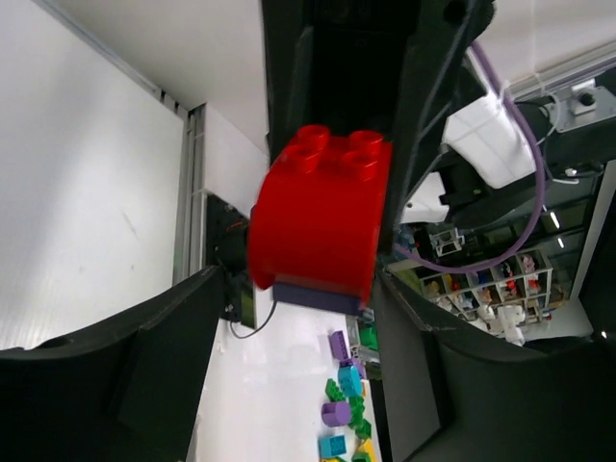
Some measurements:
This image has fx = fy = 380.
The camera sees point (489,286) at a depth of 5.20m.
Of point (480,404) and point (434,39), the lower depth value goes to point (480,404).
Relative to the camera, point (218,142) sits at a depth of 0.67m.
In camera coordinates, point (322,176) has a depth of 0.10m.
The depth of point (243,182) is 0.71m.
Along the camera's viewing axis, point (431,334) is 0.08m out.
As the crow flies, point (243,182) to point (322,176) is 0.63m.
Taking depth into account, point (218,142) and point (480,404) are 0.67m apart.
